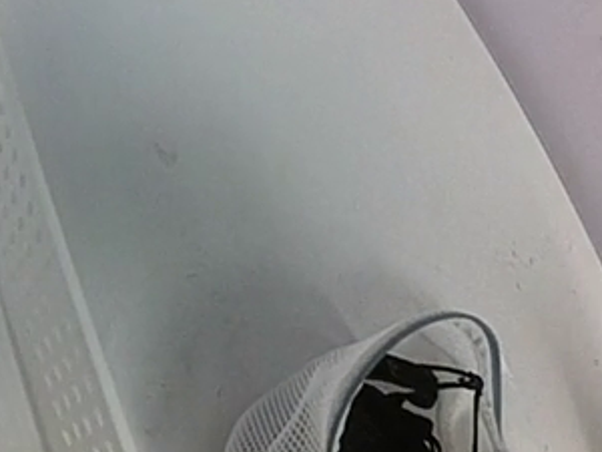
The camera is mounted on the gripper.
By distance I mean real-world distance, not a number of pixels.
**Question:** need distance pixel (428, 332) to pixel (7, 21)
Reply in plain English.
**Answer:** Around 0.343 metres.

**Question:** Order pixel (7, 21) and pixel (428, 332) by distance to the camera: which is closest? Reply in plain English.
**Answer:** Pixel (428, 332), I think.

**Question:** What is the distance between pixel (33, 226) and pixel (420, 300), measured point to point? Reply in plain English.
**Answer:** Approximately 0.317 metres.

